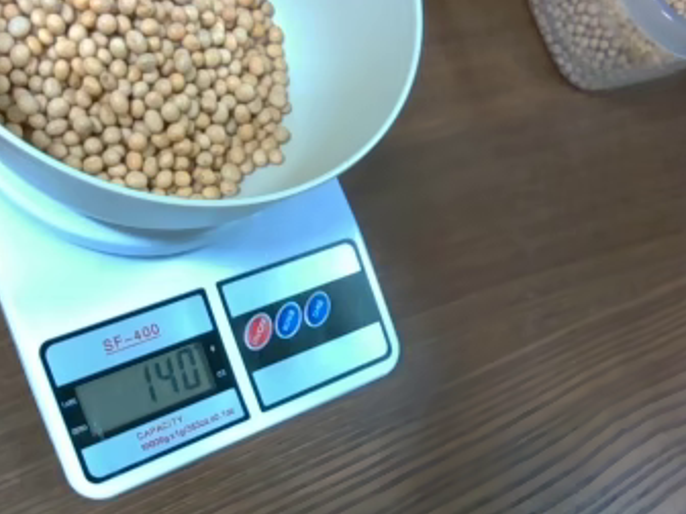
Relative to the white bowl near <346, 11>, tell me if the white kitchen scale near <197, 331> is right or left in the image. Left.
In the picture, would the white bowl near <346, 11> be moved right or left to get to the display? Left.
Given the white kitchen scale near <197, 331>, is the white bowl near <346, 11> down or up from it in the picture? Up.
Does the display stay within the width that fits between gripper fingers opened to 0.009 m? No.
To reach the white bowl near <346, 11> in this image, which way should the display go vertically? Up.
